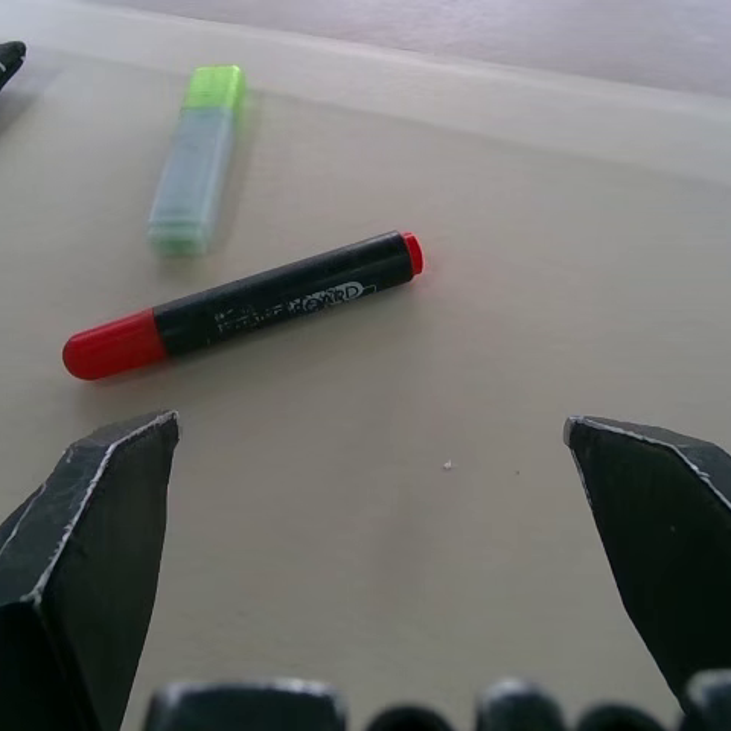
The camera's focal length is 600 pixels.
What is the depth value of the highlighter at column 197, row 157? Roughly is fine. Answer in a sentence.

The z-distance from the camera to the highlighter at column 197, row 157 is 23 centimetres.

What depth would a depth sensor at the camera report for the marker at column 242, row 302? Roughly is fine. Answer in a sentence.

The marker at column 242, row 302 sits 19 centimetres from the camera.

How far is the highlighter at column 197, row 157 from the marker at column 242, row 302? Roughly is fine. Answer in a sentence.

The vector from the highlighter at column 197, row 157 to the marker at column 242, row 302 has a length of 7 centimetres.

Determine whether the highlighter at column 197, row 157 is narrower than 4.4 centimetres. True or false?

true

